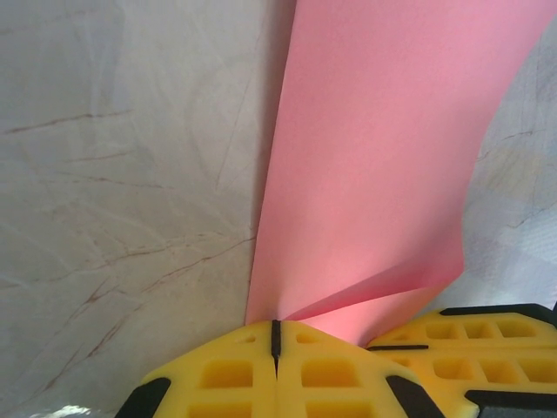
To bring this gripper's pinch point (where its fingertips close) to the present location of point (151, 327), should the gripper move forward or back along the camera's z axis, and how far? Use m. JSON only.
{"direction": "back", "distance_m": 0.021}

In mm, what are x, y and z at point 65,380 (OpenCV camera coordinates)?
(-40, 33, 65)

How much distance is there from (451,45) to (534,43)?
0.171 ft

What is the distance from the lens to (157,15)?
5.3cm

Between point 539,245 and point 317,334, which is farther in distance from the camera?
point 539,245

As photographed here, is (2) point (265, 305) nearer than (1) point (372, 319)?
Yes

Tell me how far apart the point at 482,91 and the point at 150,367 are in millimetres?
127

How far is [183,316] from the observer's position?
75 mm

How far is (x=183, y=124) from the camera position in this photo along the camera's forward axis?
0.200ft

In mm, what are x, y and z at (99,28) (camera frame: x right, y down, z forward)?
(-25, -27, 49)

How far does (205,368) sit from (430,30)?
9.7 cm

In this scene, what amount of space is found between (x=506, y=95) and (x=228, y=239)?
115 mm

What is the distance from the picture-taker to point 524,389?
0.305 ft

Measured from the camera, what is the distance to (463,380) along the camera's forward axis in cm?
10.7

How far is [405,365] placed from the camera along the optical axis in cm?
11.4

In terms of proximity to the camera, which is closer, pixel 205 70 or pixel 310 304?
pixel 205 70

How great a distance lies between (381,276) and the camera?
114 mm

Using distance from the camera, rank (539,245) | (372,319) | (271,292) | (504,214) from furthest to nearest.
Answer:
(539,245) → (504,214) → (372,319) → (271,292)

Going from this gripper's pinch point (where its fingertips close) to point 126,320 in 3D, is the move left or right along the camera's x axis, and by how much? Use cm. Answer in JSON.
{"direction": "left", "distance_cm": 3.0}

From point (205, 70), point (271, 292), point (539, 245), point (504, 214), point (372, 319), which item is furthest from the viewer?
point (539, 245)

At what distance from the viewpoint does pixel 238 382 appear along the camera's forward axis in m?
0.071

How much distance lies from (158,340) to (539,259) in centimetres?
24.3

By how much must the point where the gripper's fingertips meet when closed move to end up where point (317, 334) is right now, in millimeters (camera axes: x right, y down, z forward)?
(9, -6, -14)

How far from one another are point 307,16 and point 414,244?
8.5 centimetres

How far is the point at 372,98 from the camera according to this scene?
0.277 feet

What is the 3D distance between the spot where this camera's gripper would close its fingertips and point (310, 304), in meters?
0.014

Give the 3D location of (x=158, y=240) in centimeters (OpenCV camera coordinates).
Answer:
(-2.2, 0.6, 6.6)
